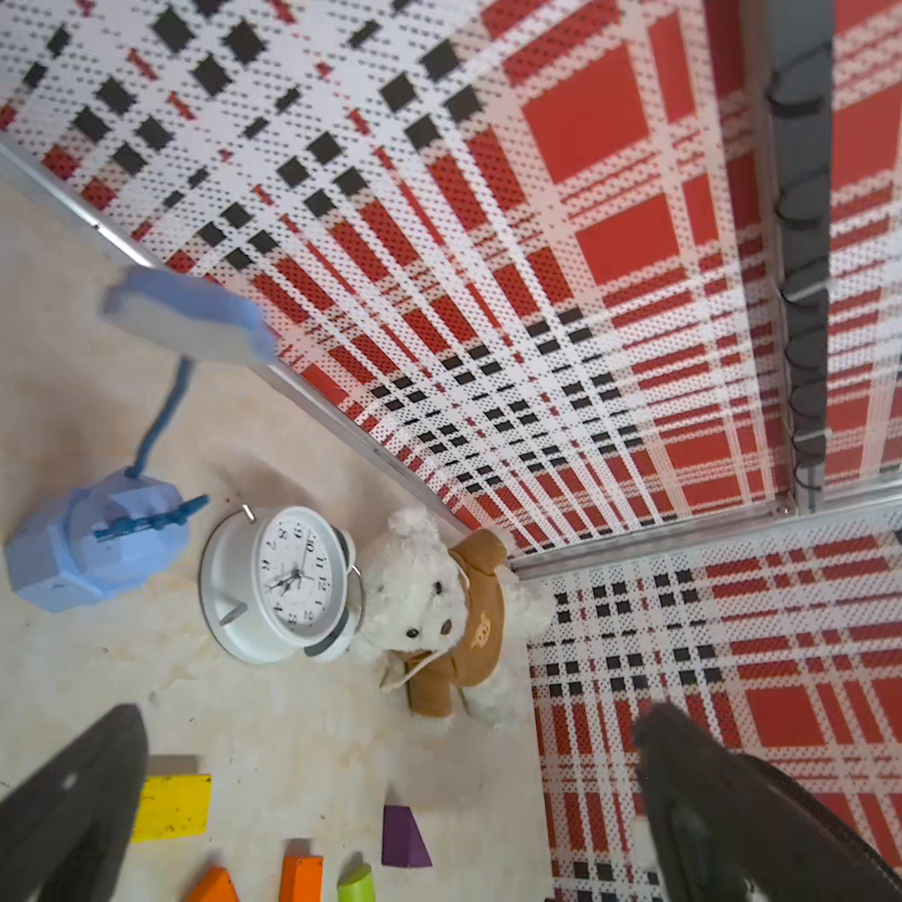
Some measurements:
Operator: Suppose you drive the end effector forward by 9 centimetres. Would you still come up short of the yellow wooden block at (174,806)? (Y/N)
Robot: Y
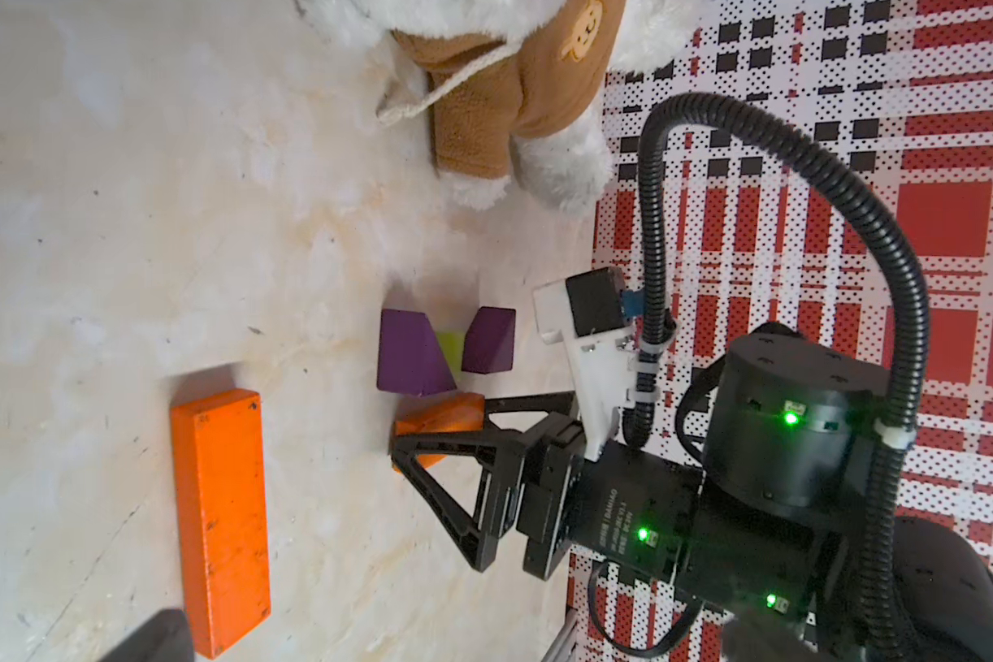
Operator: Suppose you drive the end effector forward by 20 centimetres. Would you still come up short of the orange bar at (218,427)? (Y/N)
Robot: N
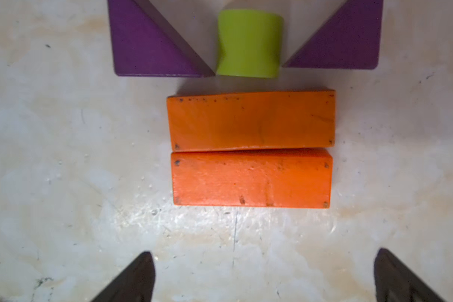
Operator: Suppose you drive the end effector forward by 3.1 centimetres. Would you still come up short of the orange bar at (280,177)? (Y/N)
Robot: Y
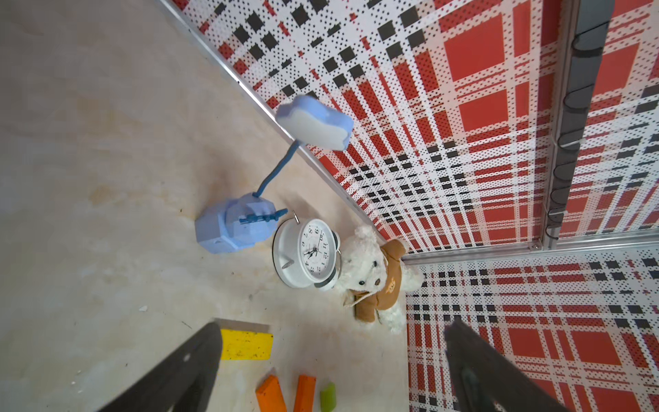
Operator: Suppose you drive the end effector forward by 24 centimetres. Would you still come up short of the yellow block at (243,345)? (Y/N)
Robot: N
